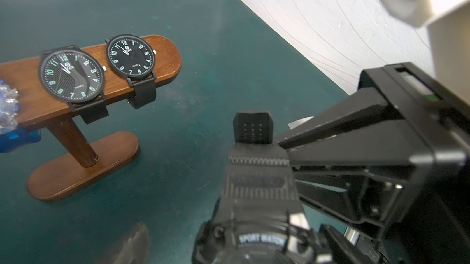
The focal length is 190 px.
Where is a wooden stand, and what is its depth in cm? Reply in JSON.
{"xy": [74, 171], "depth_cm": 23.6}
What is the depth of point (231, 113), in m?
0.370
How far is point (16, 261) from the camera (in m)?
0.195
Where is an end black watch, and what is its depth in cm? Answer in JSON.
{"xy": [130, 54], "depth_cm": 16.9}
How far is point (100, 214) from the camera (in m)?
0.233
